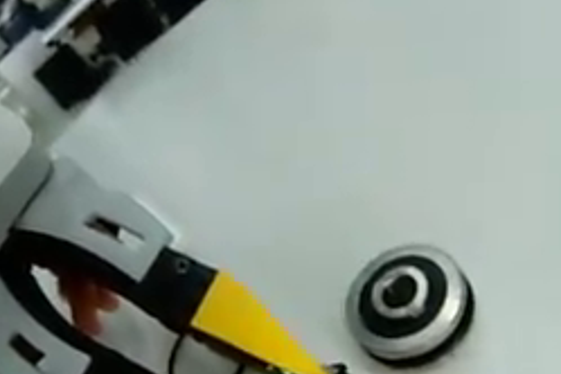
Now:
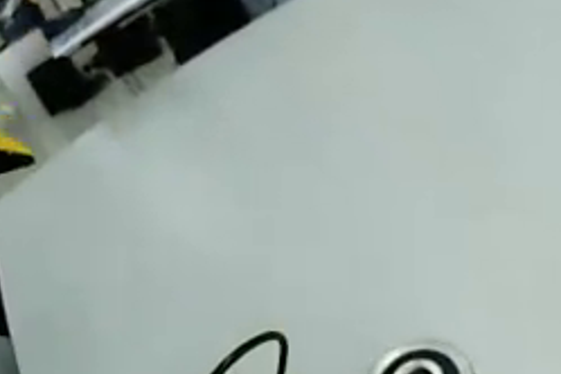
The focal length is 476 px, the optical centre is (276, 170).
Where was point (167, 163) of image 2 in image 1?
[159, 122]
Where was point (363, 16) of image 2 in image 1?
out of view
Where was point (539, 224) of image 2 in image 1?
[526, 117]
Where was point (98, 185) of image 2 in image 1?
[96, 157]
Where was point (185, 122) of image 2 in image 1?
[175, 81]
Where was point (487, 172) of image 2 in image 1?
[468, 74]
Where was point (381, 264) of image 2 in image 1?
[365, 180]
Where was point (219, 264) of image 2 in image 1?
[208, 207]
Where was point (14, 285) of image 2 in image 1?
hidden
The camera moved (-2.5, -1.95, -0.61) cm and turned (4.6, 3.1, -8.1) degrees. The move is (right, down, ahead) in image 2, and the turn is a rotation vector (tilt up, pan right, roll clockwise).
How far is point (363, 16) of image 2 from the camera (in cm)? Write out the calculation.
Same point in image 1: out of view, so can't triangulate
Depth by eye ≈ 53.0 cm
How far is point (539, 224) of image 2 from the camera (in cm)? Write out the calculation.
Same point in image 1: (526, 117)
Lens distortion: too large to triangulate
Depth by eye ≈ 21.0 cm
